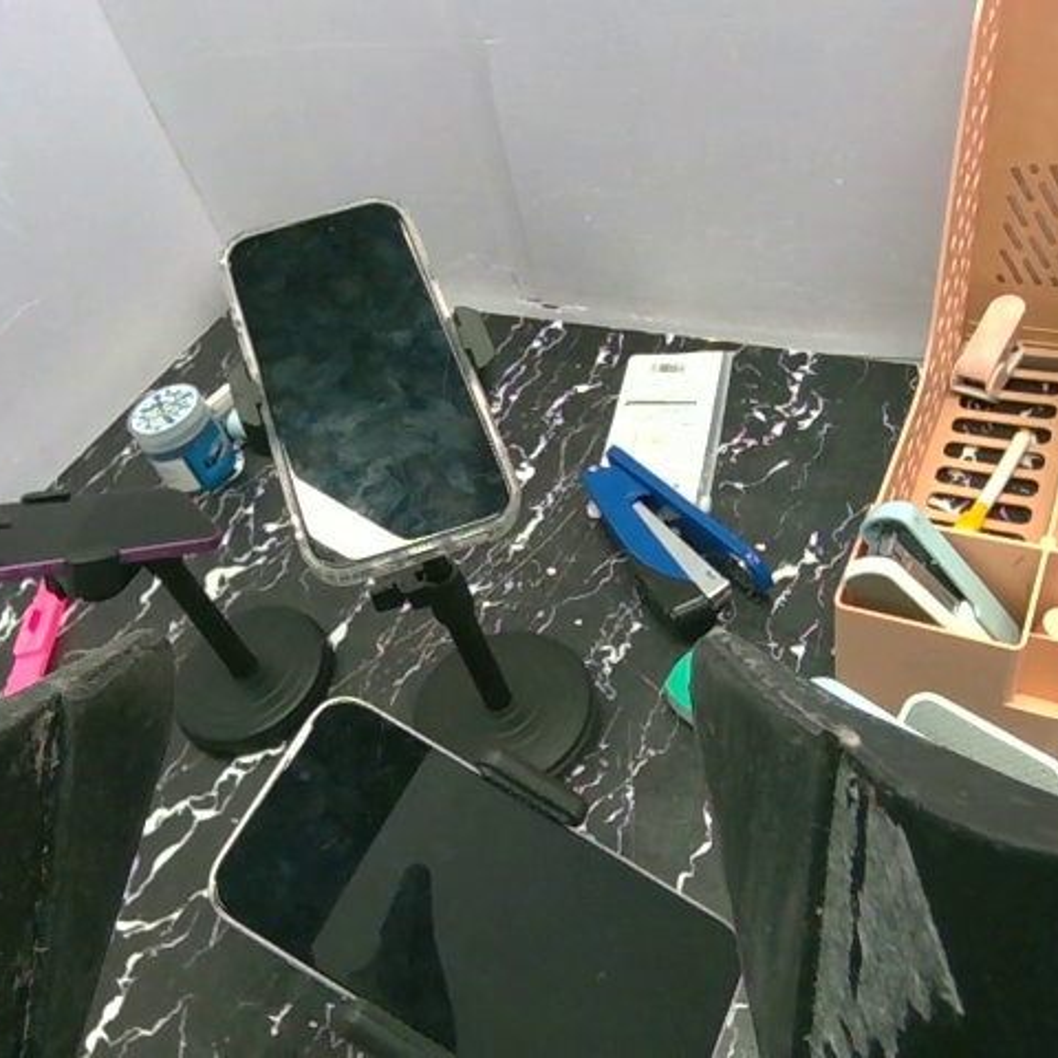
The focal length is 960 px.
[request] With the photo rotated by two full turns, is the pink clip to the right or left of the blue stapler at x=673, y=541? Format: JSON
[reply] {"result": "left"}
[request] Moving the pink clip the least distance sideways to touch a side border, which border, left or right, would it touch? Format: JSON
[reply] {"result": "left"}
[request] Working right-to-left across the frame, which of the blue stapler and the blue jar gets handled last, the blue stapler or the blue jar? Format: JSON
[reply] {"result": "the blue jar"}
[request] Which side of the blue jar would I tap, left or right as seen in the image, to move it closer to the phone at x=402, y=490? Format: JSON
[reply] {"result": "left"}
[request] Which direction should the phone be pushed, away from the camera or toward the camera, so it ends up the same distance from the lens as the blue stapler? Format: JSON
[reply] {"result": "away from the camera"}
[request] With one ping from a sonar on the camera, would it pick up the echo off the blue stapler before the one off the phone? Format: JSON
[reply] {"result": "no"}
